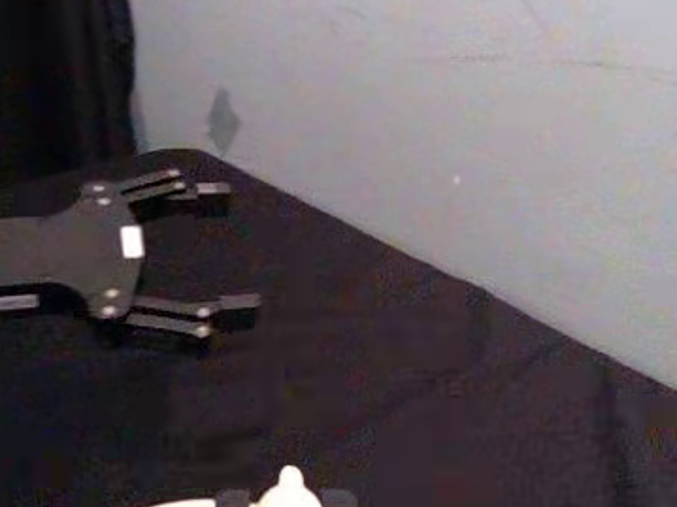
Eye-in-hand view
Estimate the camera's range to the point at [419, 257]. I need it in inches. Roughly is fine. 24 in
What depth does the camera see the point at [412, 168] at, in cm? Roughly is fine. 60 cm
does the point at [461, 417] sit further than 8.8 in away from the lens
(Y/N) Y
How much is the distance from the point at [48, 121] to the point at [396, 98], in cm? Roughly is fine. 57 cm
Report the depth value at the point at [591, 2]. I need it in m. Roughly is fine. 0.44 m
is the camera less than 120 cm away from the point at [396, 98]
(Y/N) Y
